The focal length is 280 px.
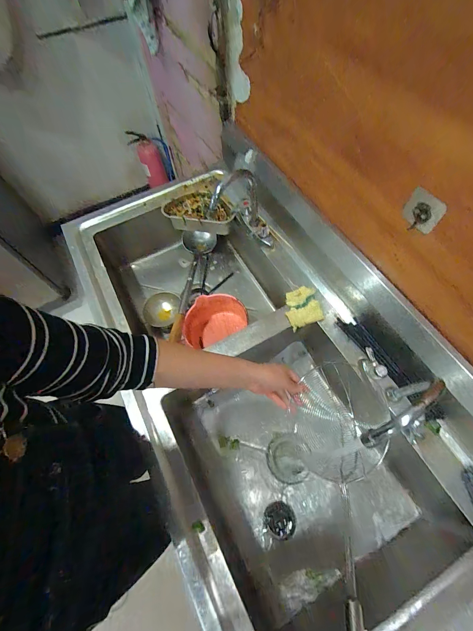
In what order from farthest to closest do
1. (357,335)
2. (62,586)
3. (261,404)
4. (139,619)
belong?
(139,619), (261,404), (357,335), (62,586)

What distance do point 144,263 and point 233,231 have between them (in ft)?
1.089

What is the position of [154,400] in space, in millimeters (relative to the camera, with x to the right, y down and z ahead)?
(-178, 184, 599)

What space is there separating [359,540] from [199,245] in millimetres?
912

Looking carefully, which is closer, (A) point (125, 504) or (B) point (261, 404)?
(A) point (125, 504)

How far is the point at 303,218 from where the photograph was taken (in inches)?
28.71

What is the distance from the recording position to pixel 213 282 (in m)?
0.931

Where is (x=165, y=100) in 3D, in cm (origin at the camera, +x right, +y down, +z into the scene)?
(-32.3, -98.1, 126.5)

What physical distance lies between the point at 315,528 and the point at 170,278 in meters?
0.805

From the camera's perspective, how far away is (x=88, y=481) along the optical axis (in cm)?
49.4

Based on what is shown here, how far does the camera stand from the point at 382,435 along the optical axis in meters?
0.375

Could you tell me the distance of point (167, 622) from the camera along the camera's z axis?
98.5 centimetres

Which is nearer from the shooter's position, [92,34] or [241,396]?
[241,396]

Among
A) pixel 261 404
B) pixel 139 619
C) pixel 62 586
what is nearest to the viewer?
pixel 62 586

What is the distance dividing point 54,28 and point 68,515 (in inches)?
64.63

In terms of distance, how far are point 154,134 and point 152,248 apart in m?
0.925

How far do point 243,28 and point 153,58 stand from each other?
2.460 feet

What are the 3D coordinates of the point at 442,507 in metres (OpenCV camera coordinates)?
(0.407, 0.378, 0.547)

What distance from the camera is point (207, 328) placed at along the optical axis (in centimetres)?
84.3

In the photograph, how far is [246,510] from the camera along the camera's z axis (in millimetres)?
649

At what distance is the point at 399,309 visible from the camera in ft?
1.920

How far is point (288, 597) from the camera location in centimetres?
57.4

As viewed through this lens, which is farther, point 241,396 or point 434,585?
point 241,396
